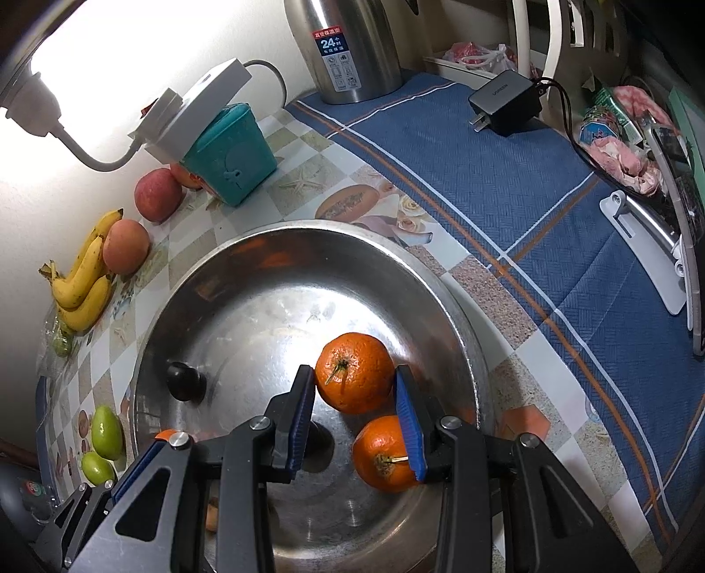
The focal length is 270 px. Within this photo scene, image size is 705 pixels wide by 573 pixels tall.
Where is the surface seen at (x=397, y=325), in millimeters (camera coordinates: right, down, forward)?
(25, 12, 143)

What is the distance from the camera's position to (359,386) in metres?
0.105

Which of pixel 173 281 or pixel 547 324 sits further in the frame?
pixel 173 281

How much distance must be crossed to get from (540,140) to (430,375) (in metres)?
0.251

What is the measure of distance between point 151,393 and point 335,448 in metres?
0.146

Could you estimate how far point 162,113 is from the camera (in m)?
0.132

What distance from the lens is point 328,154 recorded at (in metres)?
0.237

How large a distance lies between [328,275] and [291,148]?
0.643 feet

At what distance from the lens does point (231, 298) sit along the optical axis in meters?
0.183

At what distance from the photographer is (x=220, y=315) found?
18.4cm

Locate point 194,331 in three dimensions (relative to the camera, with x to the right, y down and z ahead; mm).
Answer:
(-120, 21, 181)

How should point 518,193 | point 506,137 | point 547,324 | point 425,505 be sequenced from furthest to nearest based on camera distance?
point 506,137 > point 518,193 > point 547,324 > point 425,505

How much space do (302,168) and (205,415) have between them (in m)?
0.233

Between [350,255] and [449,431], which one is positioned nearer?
[449,431]

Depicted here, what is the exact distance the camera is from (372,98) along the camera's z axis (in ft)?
0.921

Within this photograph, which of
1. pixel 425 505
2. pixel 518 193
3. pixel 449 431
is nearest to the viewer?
pixel 449 431

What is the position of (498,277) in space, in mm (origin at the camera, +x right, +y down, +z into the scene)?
(87, -15, 143)

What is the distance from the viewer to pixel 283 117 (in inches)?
12.54

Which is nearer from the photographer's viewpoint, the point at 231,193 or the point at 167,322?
the point at 167,322

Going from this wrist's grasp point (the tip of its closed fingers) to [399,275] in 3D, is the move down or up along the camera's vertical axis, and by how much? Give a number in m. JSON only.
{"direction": "up", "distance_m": 0.050}

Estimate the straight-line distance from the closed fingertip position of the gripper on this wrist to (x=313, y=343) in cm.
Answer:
4.1

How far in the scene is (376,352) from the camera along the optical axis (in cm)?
11.2

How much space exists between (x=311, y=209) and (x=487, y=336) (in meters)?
0.161

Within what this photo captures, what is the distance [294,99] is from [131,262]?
348 millimetres

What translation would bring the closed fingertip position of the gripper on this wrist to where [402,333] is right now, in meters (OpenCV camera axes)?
(0.026, -0.020, 0.012)

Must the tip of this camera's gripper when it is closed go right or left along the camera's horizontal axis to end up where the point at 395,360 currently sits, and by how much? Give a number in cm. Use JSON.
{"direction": "right", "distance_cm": 2.2}

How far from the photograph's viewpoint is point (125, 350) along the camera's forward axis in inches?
8.39
